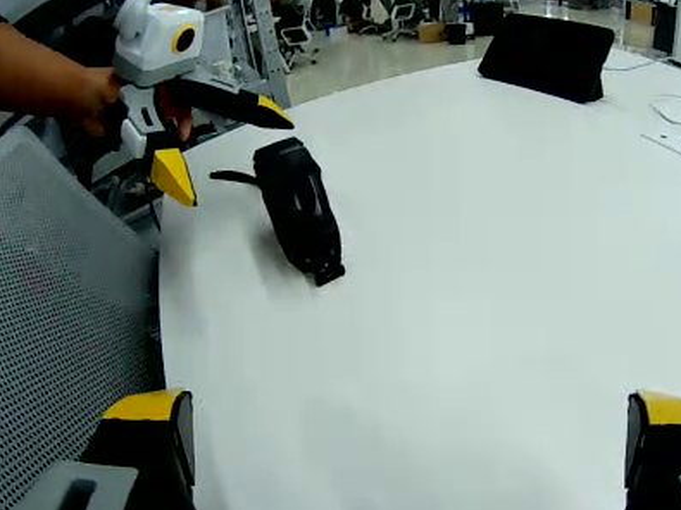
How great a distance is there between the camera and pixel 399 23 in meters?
4.569

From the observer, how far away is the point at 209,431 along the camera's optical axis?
0.198 m

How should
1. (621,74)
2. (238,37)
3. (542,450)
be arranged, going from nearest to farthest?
(542,450) → (621,74) → (238,37)

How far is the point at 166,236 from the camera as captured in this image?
1.226ft

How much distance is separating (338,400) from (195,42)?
315 millimetres

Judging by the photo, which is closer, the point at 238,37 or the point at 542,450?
the point at 542,450

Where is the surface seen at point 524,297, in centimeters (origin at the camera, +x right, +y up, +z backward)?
(12.1, -3.0, -22.1)

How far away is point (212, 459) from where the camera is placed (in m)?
0.183

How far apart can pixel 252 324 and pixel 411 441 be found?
0.138 meters

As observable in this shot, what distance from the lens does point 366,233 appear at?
30.6 centimetres

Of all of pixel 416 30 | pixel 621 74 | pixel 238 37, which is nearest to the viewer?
pixel 621 74

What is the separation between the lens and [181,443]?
89 millimetres

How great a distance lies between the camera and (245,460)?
0.592 ft

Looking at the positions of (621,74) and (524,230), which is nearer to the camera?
(524,230)

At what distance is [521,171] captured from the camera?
330mm

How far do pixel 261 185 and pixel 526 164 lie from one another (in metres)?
0.265

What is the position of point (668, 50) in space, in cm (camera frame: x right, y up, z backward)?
(445.1, 282.0, -293.0)

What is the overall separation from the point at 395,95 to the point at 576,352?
0.507m

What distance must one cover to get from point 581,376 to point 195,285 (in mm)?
297

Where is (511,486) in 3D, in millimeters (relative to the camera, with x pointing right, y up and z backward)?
(77, -116, -138)

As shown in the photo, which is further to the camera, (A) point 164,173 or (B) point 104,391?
(A) point 164,173

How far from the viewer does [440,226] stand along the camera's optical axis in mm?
293

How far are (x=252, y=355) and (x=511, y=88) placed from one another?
0.559 meters
